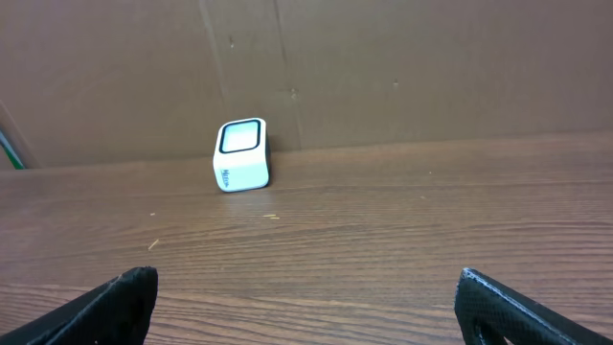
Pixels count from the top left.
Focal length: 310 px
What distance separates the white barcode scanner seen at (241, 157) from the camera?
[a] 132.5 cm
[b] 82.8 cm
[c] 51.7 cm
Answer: c
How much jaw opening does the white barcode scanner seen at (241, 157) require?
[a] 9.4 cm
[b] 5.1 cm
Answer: a
